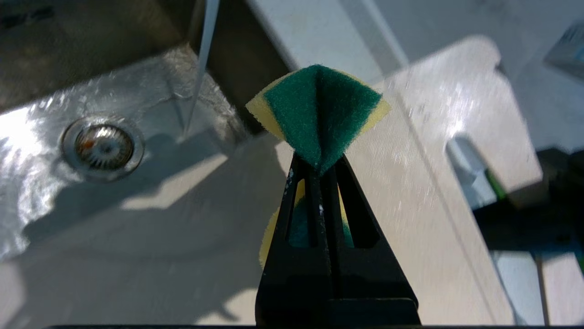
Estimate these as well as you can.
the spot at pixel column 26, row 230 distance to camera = 435 millimetres.
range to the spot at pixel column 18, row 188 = 442 millimetres.
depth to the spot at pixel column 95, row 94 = 519 millimetres.
